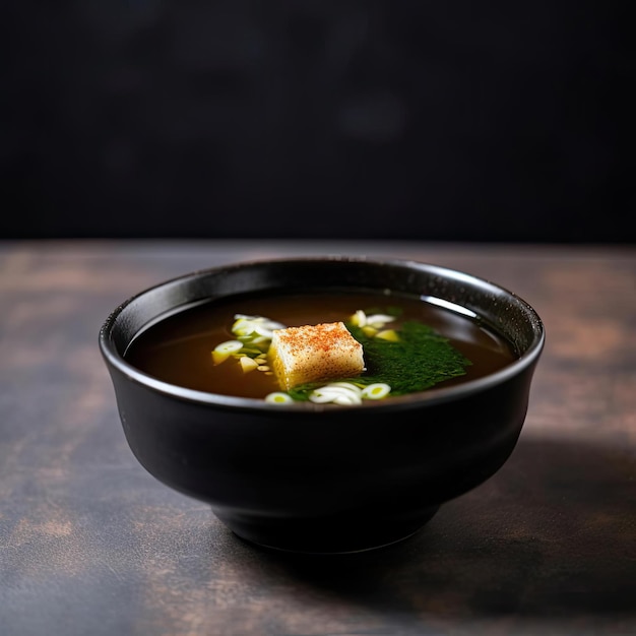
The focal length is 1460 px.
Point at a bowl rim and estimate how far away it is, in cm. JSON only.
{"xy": [315, 407], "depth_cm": 38.7}
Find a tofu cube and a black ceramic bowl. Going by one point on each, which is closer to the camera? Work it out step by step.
Tofu cube: pixel (315, 354), depth ≈ 43.9 cm
Black ceramic bowl: pixel (325, 443), depth ≈ 39.3 cm
Comparison: 39.3 < 43.9
Closer: black ceramic bowl
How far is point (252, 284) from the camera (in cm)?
50.9
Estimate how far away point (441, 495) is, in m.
0.412
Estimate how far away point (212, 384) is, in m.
0.444
